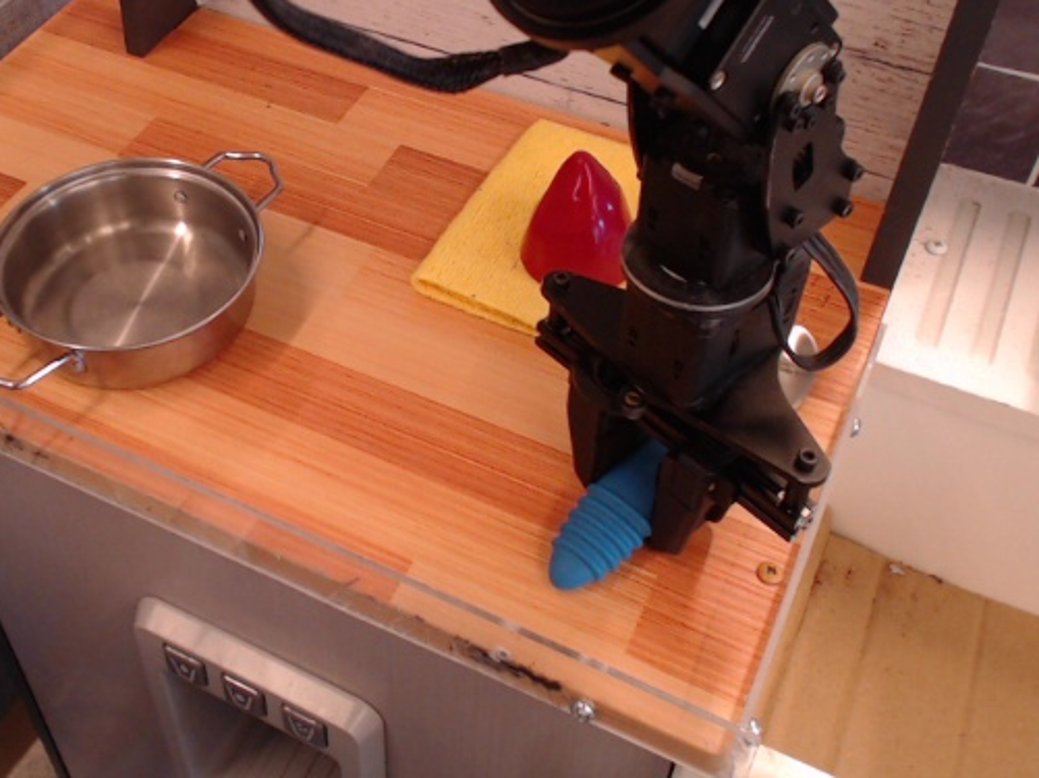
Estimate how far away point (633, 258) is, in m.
0.335
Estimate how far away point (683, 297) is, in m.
0.324
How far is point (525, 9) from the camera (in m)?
0.237
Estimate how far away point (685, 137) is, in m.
0.317
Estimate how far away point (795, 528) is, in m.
0.349
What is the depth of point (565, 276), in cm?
39.7
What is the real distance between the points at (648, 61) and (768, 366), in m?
0.148
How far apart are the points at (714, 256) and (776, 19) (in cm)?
7.3
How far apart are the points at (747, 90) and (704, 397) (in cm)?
11.3
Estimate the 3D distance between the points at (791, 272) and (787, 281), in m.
0.003
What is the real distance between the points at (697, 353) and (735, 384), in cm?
3.0
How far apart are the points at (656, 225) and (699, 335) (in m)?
0.032
